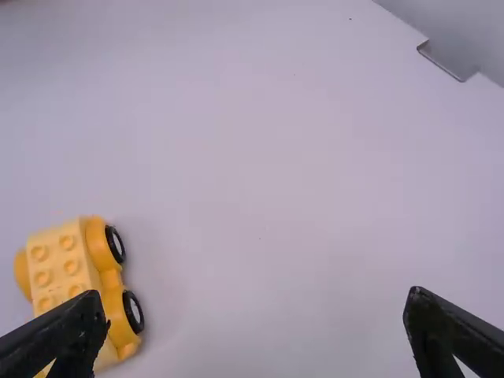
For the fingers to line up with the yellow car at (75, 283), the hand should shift 10 centimetres to the left.
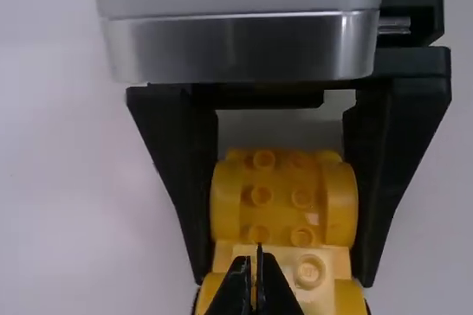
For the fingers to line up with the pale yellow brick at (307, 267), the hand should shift 2 centimetres to the right.
